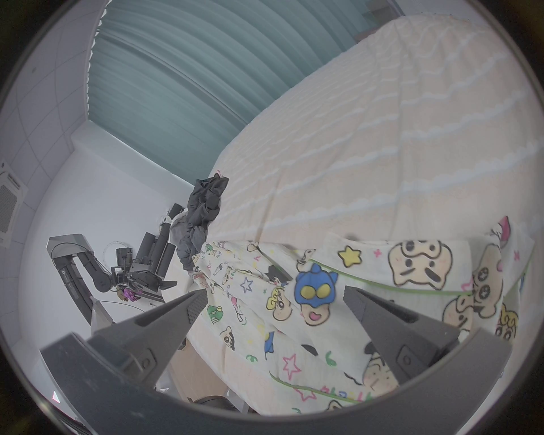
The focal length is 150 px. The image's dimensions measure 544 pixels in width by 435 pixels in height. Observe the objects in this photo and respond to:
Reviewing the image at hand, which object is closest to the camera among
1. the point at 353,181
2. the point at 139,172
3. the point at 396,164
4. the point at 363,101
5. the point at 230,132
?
the point at 396,164

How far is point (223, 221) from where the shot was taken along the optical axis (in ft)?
1.542

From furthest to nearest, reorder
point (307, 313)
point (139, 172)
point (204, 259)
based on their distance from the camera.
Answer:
1. point (139, 172)
2. point (204, 259)
3. point (307, 313)

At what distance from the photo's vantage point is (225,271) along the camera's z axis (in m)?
0.291

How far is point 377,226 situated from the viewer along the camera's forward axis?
0.142 meters

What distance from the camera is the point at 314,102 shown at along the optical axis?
1.376ft

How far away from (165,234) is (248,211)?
2.258 meters

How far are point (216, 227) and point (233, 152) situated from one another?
66.0 centimetres

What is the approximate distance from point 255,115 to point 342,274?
5.510 feet

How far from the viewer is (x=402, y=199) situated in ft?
0.419

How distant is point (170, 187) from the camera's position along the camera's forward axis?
2.142 metres

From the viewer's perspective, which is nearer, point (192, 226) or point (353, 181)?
point (353, 181)

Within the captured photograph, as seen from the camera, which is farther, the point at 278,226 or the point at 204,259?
the point at 204,259

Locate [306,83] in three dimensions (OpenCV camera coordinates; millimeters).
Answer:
(202, -771, 647)

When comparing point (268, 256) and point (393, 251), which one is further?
point (268, 256)

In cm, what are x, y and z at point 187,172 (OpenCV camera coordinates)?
(-139.1, -74.6, 216.3)

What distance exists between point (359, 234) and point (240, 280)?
0.599 feet

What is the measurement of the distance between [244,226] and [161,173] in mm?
2567

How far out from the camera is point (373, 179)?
0.548 feet

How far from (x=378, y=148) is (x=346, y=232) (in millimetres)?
137

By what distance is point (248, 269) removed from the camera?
8.60 inches

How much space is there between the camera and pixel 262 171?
42.9 centimetres

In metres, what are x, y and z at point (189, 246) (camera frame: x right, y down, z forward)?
(-0.303, 0.106, 0.493)
